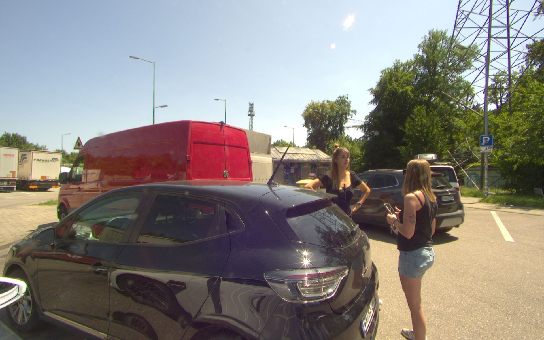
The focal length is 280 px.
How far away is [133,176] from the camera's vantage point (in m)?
5.84

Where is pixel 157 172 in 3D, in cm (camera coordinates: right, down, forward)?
(-221, -6, 536)

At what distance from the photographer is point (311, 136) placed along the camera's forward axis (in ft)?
210

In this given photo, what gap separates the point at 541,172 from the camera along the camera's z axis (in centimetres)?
2364

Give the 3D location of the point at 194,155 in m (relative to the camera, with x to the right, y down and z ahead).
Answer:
(-1.41, -0.34, 5.04)

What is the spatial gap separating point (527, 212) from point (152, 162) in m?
14.1

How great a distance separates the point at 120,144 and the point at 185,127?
7.55ft

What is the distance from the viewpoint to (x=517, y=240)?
257 inches

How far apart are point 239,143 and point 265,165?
11.2 ft

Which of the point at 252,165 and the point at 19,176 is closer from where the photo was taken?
the point at 252,165

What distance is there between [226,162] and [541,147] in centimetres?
1597

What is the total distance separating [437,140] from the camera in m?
30.5

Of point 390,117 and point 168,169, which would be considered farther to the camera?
point 390,117

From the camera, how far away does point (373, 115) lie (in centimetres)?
5247

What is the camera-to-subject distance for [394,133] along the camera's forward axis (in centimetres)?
5046

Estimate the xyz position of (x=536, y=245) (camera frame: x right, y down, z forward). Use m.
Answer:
(5.83, 1.48, 6.14)

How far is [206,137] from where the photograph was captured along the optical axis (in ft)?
17.1

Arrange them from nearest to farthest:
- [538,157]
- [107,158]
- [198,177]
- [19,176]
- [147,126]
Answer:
[198,177] < [147,126] < [107,158] < [538,157] < [19,176]

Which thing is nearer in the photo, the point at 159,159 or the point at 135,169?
the point at 159,159

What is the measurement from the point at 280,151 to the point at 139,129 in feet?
81.9

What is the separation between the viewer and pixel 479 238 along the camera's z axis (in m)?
6.80

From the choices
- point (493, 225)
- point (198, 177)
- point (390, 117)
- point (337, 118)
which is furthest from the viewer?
point (337, 118)

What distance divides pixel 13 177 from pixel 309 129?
181ft
